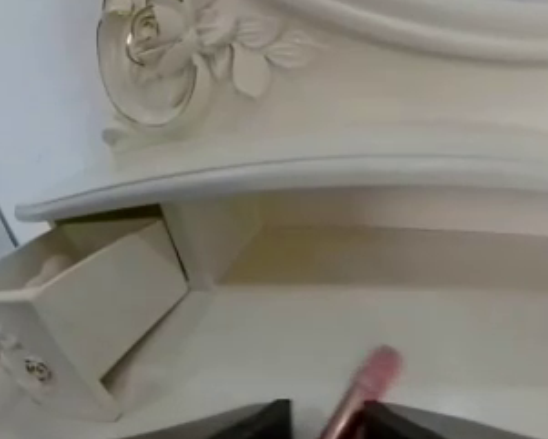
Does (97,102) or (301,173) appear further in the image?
(97,102)

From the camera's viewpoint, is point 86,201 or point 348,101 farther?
point 348,101

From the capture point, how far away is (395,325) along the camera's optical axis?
13.0 centimetres

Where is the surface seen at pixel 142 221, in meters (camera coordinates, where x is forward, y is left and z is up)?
(0.171, 0.083, 0.000)

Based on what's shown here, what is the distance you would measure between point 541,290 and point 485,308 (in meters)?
0.049

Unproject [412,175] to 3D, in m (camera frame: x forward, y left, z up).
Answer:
(0.096, -0.052, 0.018)

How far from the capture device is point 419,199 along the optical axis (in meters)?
0.202

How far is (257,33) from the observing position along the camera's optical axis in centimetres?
19.7

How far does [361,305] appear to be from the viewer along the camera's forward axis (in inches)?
5.86

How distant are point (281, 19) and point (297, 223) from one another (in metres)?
0.166

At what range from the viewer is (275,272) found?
196mm

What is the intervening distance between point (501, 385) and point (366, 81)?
0.677 feet

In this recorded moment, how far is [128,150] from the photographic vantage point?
0.286m

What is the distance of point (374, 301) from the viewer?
0.489 feet

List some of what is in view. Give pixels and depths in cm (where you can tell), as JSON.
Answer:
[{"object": "shelf", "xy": [377, 188]}, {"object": "drawer", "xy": [75, 303], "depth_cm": 11.3}, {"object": "pencil", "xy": [354, 405]}]

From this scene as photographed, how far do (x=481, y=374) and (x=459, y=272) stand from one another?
0.080 meters

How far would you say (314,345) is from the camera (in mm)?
130

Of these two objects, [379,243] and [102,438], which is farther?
[379,243]
